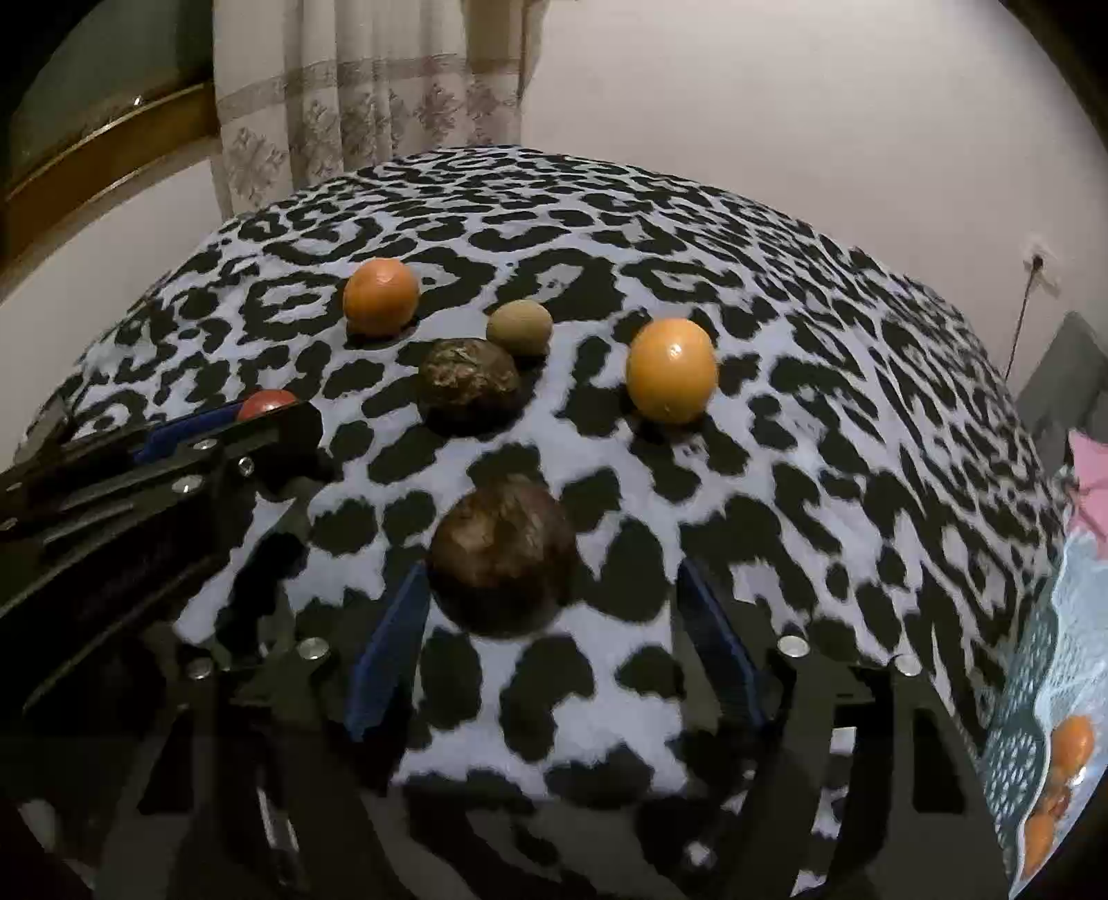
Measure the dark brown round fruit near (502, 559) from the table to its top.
Approximately 2.5 cm
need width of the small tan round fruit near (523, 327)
Approximately 2.7 cm
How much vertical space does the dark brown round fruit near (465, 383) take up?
Approximately 2.1 cm
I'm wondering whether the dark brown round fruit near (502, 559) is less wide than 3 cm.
No
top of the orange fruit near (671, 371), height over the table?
Approximately 3.0 cm
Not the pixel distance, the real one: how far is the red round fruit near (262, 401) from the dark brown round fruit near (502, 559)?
Approximately 9.7 cm
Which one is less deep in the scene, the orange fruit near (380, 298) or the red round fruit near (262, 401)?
The red round fruit
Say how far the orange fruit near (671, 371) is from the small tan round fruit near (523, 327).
Approximately 6.5 cm
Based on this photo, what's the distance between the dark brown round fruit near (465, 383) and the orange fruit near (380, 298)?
Approximately 7.0 cm
